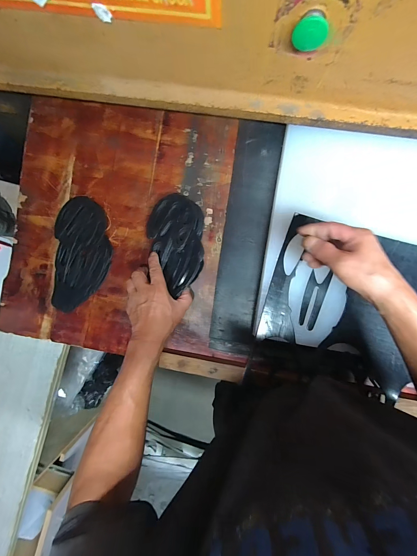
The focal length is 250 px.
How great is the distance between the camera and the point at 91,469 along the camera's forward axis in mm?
329

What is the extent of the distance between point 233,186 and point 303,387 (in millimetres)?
382

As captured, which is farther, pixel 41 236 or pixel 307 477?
pixel 41 236

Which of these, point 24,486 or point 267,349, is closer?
point 267,349

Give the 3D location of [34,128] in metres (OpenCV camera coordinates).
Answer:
(-0.369, -0.316, 0.521)

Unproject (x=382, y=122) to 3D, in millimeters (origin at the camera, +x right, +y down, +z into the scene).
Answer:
(286, -257, 402)

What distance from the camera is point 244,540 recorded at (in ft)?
0.684

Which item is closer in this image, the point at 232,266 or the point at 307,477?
the point at 307,477

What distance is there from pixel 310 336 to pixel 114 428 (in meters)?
0.356

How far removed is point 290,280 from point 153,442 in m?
1.217

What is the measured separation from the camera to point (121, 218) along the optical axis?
0.519 m

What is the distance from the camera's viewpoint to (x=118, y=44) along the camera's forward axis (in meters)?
0.354

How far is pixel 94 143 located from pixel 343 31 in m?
0.459

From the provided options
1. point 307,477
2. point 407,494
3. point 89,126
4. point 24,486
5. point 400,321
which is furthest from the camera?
point 24,486

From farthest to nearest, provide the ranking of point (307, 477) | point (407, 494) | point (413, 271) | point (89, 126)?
1. point (89, 126)
2. point (413, 271)
3. point (307, 477)
4. point (407, 494)

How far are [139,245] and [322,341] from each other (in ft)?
1.334

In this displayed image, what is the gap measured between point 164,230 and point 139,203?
0.284ft

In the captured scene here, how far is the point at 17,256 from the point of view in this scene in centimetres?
53.3

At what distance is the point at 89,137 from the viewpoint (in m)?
0.514

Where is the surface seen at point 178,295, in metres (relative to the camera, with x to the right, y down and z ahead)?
(-0.057, 0.033, 0.481)

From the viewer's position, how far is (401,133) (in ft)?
1.342

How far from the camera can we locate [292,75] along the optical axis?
1.181 feet

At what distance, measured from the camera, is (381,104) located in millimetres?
388
